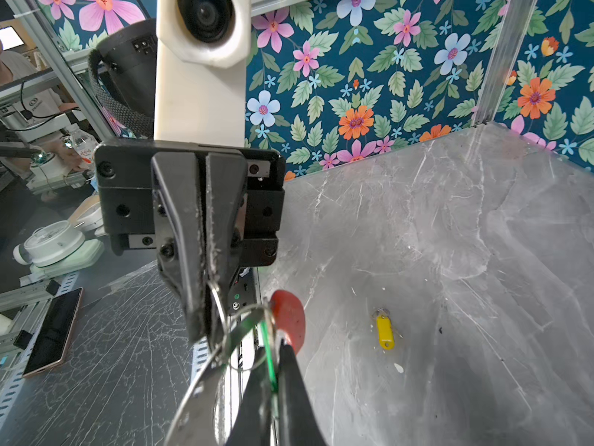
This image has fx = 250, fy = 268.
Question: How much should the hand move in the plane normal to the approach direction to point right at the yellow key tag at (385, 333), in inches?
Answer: right: 6.9 in, down: 9.4 in

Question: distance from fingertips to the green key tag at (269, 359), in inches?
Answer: 0.6 in

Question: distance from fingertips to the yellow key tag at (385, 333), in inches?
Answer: 14.3 in

